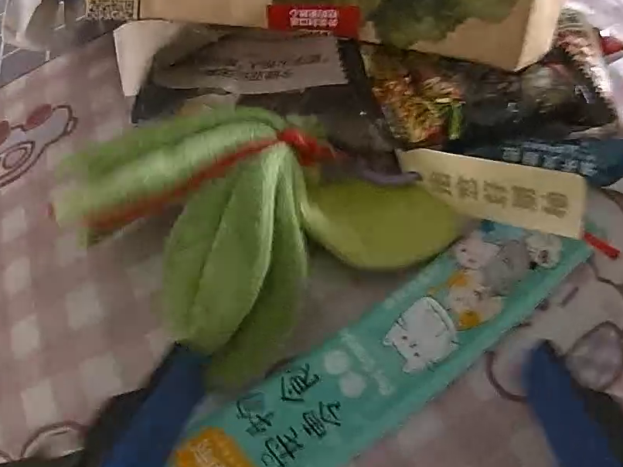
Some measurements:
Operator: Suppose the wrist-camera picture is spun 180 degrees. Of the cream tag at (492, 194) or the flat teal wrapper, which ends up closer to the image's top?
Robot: the flat teal wrapper
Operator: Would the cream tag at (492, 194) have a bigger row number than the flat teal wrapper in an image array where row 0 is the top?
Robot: no
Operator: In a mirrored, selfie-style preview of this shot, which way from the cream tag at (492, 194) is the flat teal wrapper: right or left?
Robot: right
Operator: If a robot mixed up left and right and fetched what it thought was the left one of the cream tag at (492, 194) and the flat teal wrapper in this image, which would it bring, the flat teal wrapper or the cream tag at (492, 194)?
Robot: the cream tag
